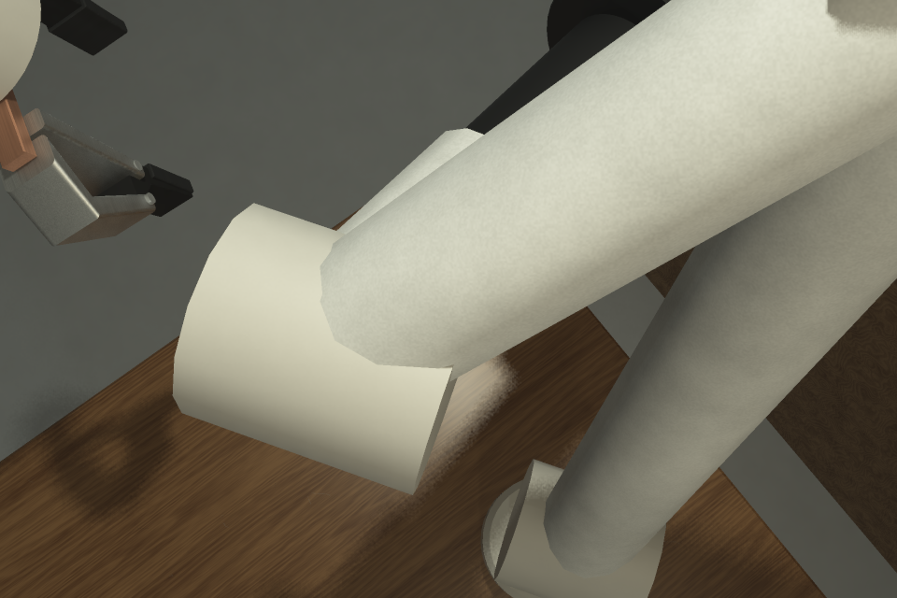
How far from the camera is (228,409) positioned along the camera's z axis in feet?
0.777

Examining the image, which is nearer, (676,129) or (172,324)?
(676,129)

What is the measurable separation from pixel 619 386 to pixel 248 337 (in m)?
0.148

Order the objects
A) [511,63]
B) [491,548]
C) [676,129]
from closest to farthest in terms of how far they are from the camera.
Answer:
[676,129] → [491,548] → [511,63]

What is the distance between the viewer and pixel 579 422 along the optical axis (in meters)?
0.630

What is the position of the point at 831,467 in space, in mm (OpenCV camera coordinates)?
(540, 238, 1316)

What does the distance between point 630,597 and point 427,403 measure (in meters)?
0.245

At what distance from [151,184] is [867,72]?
0.930 ft

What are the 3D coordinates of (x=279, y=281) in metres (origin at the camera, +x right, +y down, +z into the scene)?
(-0.042, -0.004, 0.230)

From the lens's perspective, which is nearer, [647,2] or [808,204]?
[808,204]

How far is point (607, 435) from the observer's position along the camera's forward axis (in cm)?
33.7

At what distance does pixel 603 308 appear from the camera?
144.5 centimetres

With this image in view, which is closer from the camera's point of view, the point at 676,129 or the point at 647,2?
the point at 676,129

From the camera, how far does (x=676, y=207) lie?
0.186m

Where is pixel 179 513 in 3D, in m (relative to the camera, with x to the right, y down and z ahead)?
(-0.176, 0.141, 0.612)

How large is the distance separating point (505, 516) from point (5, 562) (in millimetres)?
325

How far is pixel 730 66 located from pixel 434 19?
1.461 metres

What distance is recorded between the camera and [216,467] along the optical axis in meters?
0.620

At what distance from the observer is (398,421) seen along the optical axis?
0.226 m

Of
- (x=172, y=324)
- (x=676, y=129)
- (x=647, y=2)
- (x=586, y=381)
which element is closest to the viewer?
(x=676, y=129)

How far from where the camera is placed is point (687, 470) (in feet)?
1.046

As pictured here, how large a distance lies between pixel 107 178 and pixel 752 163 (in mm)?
259

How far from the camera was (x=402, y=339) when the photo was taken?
0.720 ft
